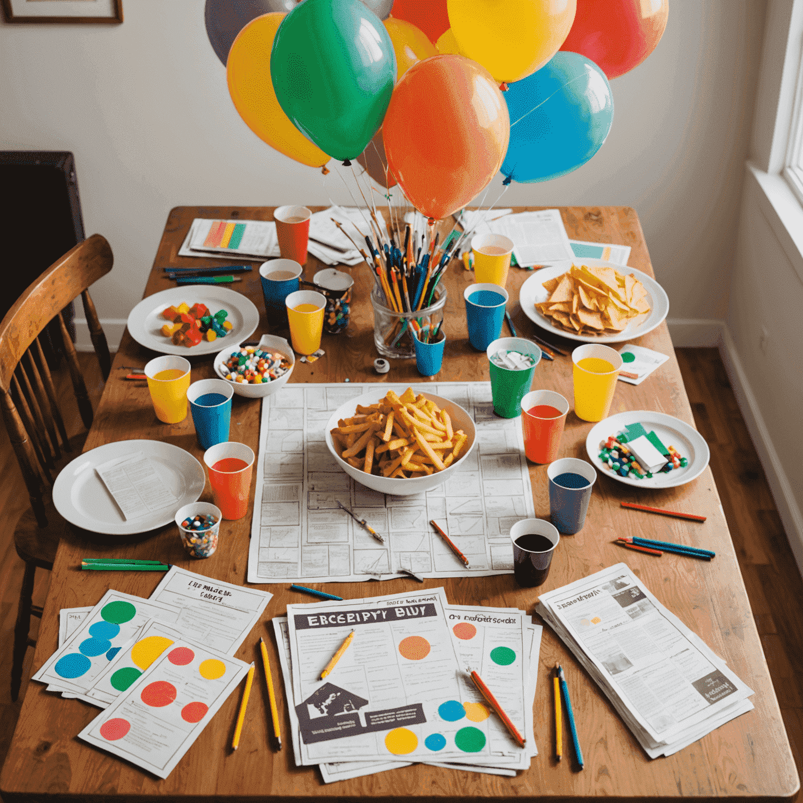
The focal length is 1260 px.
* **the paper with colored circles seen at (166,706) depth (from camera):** 6 feet
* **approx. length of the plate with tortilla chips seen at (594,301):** 1 foot
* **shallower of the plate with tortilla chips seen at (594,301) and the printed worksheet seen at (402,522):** the printed worksheet
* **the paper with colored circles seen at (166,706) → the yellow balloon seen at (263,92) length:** 4 feet
